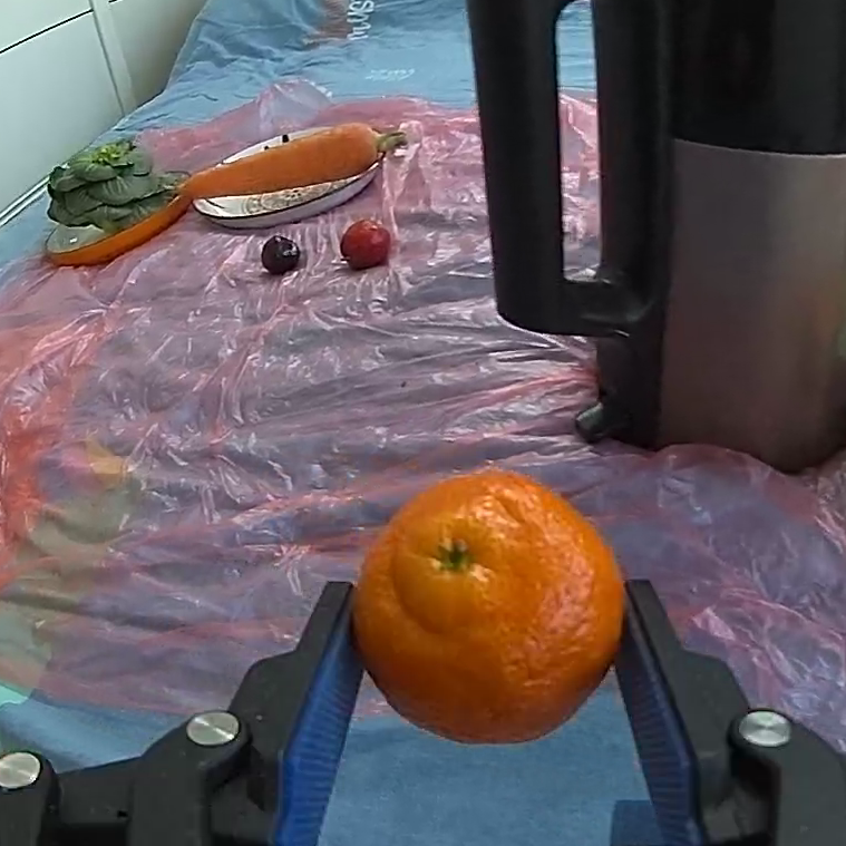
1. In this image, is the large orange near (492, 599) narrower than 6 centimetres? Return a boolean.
True
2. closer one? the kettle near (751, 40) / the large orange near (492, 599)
The large orange
